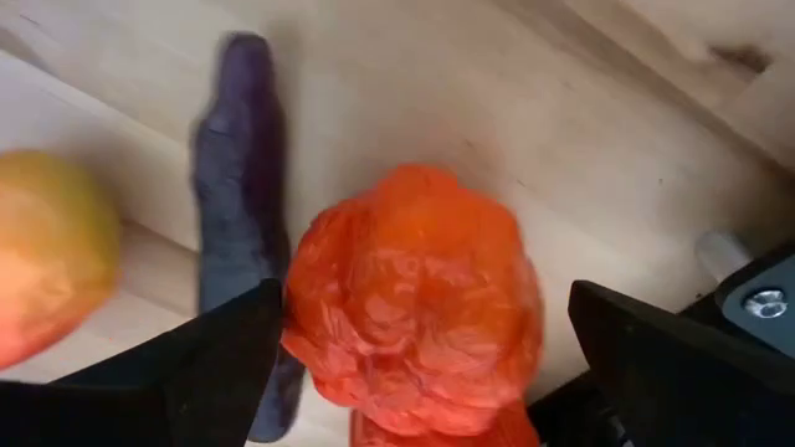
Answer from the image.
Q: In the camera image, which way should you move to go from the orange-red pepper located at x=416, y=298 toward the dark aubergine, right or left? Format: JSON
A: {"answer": "left"}
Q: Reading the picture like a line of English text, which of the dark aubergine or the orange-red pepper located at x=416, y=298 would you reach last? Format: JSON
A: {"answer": "the orange-red pepper"}
